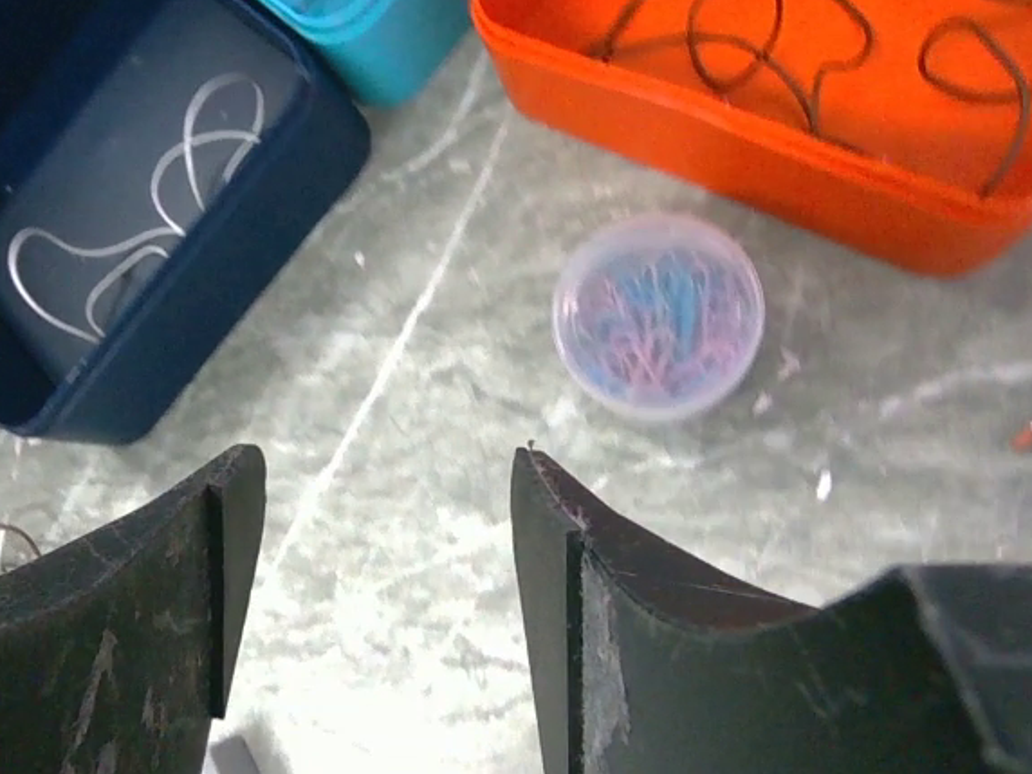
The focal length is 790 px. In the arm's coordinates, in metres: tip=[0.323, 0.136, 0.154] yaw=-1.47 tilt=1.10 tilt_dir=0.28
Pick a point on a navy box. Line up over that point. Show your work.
Navy box: at (215, 282)
Where the gripper would land: (535, 498)
Gap right in the picture: about -0.116 m
Gap up in the picture: about 0.083 m
Picture right, in the arm's axes = (cos(yaw), sin(yaw)) = (cos(-1.47), sin(-1.47)) = (0.101, -0.995)
Picture up, in the arm's axes = (-sin(yaw), cos(yaw)) = (0.995, 0.101)
Move = gap right * picture right + gap up * picture up = -0.116 * (0.101, -0.995) + 0.083 * (0.995, 0.101) = (0.071, 0.124) m
Goal = tip + move = (0.323, 0.136) + (0.071, 0.124) = (0.394, 0.260) m
Length of the move = sqrt(0.071^2 + 0.124^2) = 0.143 m
Lined up already (within 0.02 m)? 0.143 >= 0.02, so no
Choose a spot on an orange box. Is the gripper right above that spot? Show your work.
Orange box: at (755, 157)
Where the gripper would land: (535, 498)
Gap right in the picture: about 0.078 m
Gap up in the picture: about 0.099 m
Picture right, in the arm's axes = (cos(yaw), sin(yaw)) = (cos(-1.47), sin(-1.47)) = (0.101, -0.995)
Picture up, in the arm's axes = (-sin(yaw), cos(yaw)) = (0.995, 0.101)
Move = gap right * picture right + gap up * picture up = 0.078 * (0.101, -0.995) + 0.099 * (0.995, 0.101) = (0.106, -0.068) m
Goal = tip + move = (0.323, 0.136) + (0.106, -0.068) = (0.429, 0.068) m
Length of the move = sqrt(0.106^2 + (-0.068)^2) = 0.126 m
Lined up (within 0.02 m)? 0.126 >= 0.02, so no
